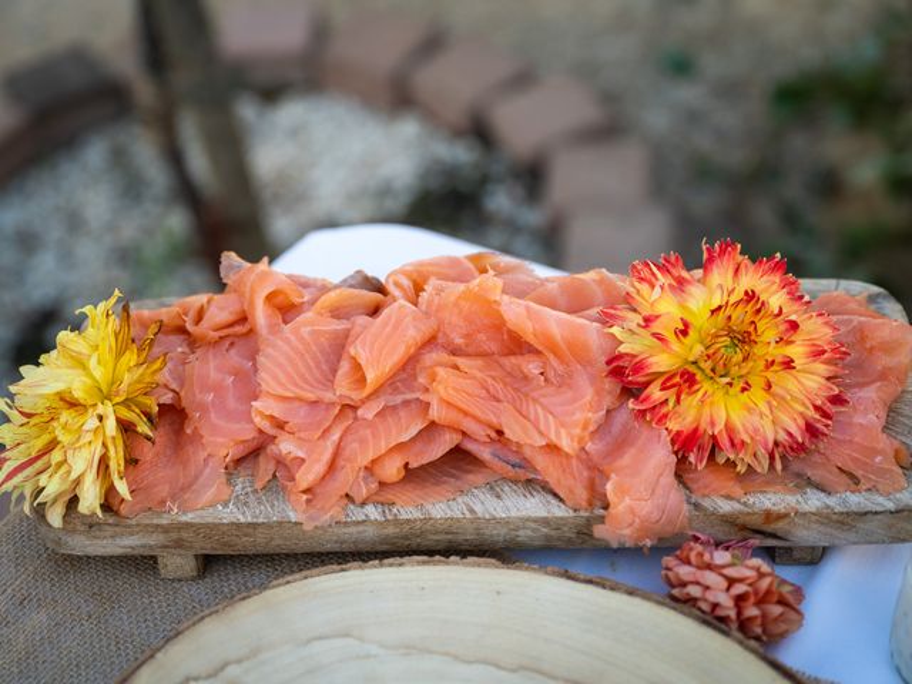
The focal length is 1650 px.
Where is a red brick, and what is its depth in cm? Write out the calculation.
Position in the image: (543, 117)
Opposite edges: (486, 128), (602, 104)
Span in the image = √((602 − 486)² + (128 − 104)²) = 118 px
Real span ≈ 18.0 cm
Distance = focal length × real span ÷ span in the image = 1650 × 18.0 ÷ 118 = 251.7 cm
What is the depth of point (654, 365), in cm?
126.9
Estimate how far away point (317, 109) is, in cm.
270.9
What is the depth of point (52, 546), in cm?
134.8
